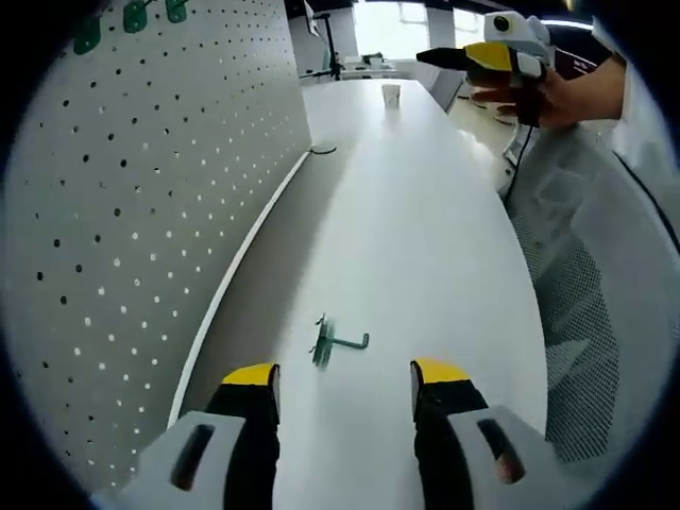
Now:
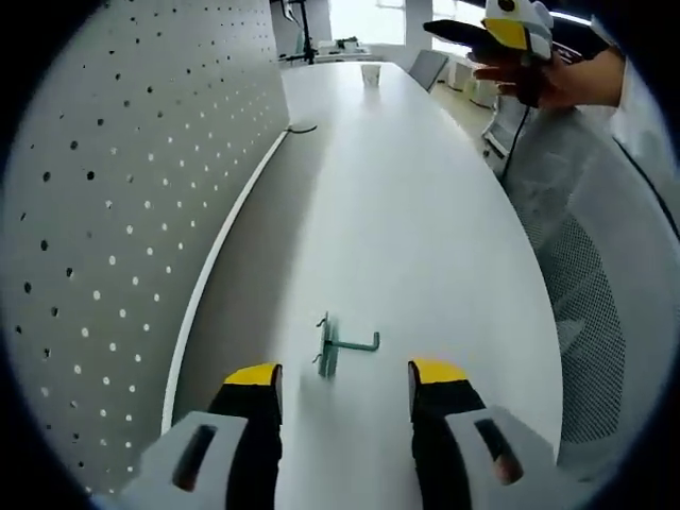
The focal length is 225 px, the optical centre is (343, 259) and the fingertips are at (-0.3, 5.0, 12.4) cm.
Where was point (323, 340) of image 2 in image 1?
[318, 336]
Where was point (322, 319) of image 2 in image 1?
[320, 318]
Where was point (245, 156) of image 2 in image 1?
[268, 177]
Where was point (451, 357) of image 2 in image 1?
[449, 358]
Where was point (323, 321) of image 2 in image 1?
[321, 320]
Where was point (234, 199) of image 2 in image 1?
[254, 217]
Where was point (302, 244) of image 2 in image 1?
[314, 257]
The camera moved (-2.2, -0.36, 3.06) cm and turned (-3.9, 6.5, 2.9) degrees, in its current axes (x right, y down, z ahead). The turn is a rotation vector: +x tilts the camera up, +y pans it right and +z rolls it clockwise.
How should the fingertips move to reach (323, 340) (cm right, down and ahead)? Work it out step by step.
Same point in image 1: (318, 336)
Lens distortion: small
Corrected for the turn = (318, 336) rotated by (3.9, -6.5, -2.9) degrees = (296, 322)
Shift in x = 296 − 323 = -27 px
Pixels from centre = 296 − 343 = -47 px
Depth = (focal length × move right − pixels from centre × move ahead) / shift = (225 × (-2.2) − (-47) × 3.06) / (-27) = (-495 − (-143.82)) / (-27) = -351.18 / (-27) = 13.0 cm
Right of the camera ≈ -1.2 cm
Down from the camera ≈ 4.9 cm
Offset = (right, down, depth) − fingertips = (-1.2, 4.9, 13.0) − (-0.3, 5.0, 12.4) = (-0.9, -0.1, 0.6) cm
Between the fingers? maybe
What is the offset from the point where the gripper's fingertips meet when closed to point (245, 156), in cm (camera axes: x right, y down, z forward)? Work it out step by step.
Same point in image 1: (268, 177)
Lens distortion: too large to triangulate
Depth by eye ≈ 25.2 cm
Right of the camera ≈ -12.7 cm
Down from the camera ≈ -13.4 cm
Offset = (right, down, depth) − fingertips = (-12.7, -13.4, 25.2) − (-0.3, 5.0, 12.4) = (-12.4, -18.4, 12.8) cm
Between the fingers? no
